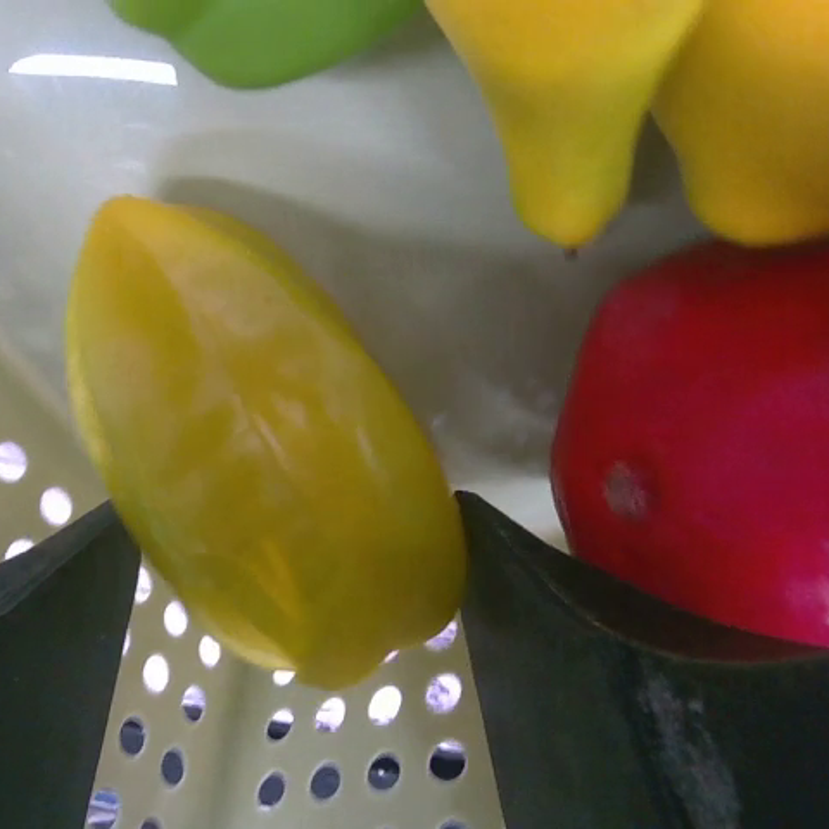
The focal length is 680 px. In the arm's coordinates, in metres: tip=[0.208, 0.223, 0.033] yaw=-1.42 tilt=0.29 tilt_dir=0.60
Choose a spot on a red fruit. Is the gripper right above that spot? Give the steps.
Red fruit: pixel (708, 474)
Where the gripper would land: (293, 507)
Error right in the picture ≈ 0.060 m
Error up in the picture ≈ 0.048 m
Picture right, in the arm's axes = (cos(yaw), sin(yaw)) = (cos(-1.42), sin(-1.42)) = (0.150, -0.989)
Picture up, in the arm's axes = (-sin(yaw), cos(yaw)) = (0.989, 0.150)
Move = error right × picture right + error up × picture up = 0.060 × (0.150, -0.989) + 0.048 × (0.989, 0.150) = (0.056, -0.052) m
Target = tip + move = (0.208, 0.223) + (0.056, -0.052) = (0.264, 0.171) m
Distance to move = √(0.056² + (-0.052)²) = 0.076 m
Lined up (within 0.02 m)? 0.076 ≥ 0.02, so no
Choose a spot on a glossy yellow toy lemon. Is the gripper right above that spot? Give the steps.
Glossy yellow toy lemon: pixel (272, 470)
Where the gripper would land: (293, 507)
Error right in the picture ≈ 0.004 m
Error up in the picture ≈ 0.039 m
Picture right, in the arm's axes = (cos(yaw), sin(yaw)) = (cos(-1.42), sin(-1.42)) = (0.150, -0.989)
Picture up, in the arm's axes = (-sin(yaw), cos(yaw)) = (0.989, 0.150)
Move = error right × picture right + error up × picture up = 0.004 × (0.150, -0.989) + 0.039 × (0.989, 0.150) = (0.039, 0.002) m
Target = tip + move = (0.208, 0.223) + (0.039, 0.002) = (0.247, 0.225) m
Distance to move = √(0.039² + 0.002²) = 0.039 m
Lined up (within 0.02 m)? 0.039 ≥ 0.02, so no
